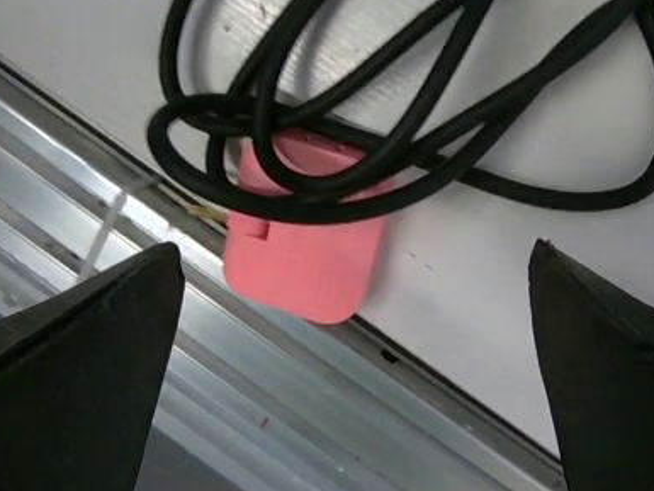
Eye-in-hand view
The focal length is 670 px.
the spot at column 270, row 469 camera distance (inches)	11.8
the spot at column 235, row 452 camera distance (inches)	11.9
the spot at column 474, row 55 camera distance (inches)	8.5
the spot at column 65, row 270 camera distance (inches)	11.6
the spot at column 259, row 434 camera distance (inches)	11.6
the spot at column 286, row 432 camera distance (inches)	11.5
